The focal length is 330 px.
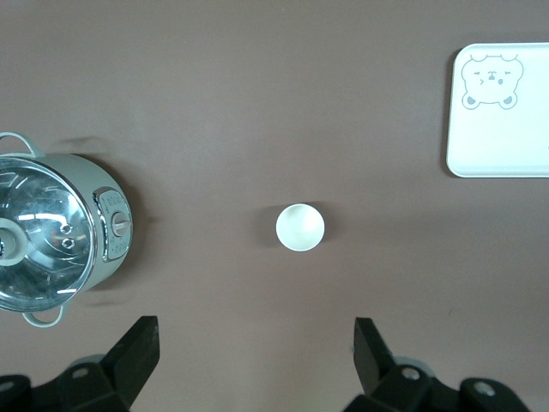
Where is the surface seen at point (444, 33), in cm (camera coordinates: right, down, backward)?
(28.3, -29.9, -55.7)

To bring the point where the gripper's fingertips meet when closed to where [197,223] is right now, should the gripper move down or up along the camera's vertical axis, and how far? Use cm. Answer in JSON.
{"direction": "up", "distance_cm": 3.6}

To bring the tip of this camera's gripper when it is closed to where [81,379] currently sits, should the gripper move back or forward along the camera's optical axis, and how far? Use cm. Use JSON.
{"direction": "back", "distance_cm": 6.4}

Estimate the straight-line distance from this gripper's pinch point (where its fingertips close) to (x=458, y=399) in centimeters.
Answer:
9.3

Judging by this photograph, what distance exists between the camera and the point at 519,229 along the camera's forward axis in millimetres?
605

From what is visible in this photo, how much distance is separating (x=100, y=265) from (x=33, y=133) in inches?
11.62

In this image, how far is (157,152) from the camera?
0.605 m

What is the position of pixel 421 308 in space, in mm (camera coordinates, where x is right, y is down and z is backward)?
(277, 190, -635)

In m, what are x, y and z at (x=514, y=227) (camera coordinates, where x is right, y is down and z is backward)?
(0.435, 0.033, -0.605)

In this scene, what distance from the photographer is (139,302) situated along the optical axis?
65.3 centimetres

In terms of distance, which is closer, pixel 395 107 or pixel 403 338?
pixel 395 107

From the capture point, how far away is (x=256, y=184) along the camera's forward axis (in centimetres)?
60.8

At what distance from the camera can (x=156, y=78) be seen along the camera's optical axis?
1.916 feet

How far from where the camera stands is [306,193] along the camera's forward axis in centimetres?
60.8

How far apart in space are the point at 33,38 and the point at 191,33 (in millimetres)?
281

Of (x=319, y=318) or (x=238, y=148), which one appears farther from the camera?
(x=319, y=318)

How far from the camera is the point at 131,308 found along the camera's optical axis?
0.655m

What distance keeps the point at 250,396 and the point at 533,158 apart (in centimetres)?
70.1

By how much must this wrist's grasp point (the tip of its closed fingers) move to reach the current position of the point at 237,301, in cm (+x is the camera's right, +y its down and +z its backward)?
(-6.7, 11.6, -48.1)

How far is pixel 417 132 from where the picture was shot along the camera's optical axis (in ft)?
1.916

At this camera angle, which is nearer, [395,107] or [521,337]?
[395,107]

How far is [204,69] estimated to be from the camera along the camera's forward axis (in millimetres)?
579

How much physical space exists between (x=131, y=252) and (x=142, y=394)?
0.305 meters

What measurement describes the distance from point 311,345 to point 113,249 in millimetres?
408

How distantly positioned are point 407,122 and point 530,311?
43.3 centimetres
